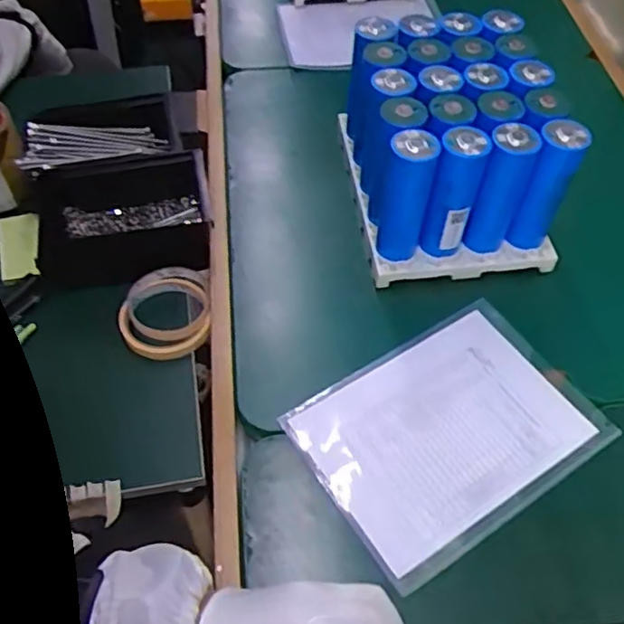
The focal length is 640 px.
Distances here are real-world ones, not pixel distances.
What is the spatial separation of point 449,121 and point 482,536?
1.093 feet

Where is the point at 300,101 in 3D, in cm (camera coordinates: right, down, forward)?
(-1.4, -26.4, 80.3)

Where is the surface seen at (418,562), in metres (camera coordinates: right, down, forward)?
(0.077, 0.181, 0.464)

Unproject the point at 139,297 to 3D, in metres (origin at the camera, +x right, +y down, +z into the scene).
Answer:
(-0.173, -0.015, 0.643)

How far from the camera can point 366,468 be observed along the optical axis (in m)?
0.508

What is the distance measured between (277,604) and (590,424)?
1.004 ft

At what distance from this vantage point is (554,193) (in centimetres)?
56.4

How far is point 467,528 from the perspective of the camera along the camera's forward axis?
1.577ft

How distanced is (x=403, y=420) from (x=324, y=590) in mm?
177

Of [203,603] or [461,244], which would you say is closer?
[203,603]

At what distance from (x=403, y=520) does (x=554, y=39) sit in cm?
119.9

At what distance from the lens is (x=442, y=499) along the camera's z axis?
495 millimetres

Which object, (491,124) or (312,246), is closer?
(491,124)

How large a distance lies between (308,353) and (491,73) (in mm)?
309

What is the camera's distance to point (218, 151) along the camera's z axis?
73.0cm

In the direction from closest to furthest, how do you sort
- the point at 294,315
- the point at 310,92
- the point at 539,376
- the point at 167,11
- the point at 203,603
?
the point at 203,603 < the point at 539,376 < the point at 294,315 < the point at 310,92 < the point at 167,11

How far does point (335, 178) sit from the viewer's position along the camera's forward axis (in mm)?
708

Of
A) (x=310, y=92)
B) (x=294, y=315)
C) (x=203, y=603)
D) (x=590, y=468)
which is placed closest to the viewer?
(x=203, y=603)

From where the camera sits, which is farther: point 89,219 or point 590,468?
point 89,219

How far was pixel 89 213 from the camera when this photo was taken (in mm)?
691

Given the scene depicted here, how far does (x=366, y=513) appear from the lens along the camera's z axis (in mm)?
486

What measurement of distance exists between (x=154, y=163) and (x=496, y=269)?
1.205ft

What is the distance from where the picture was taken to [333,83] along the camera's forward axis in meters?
0.822
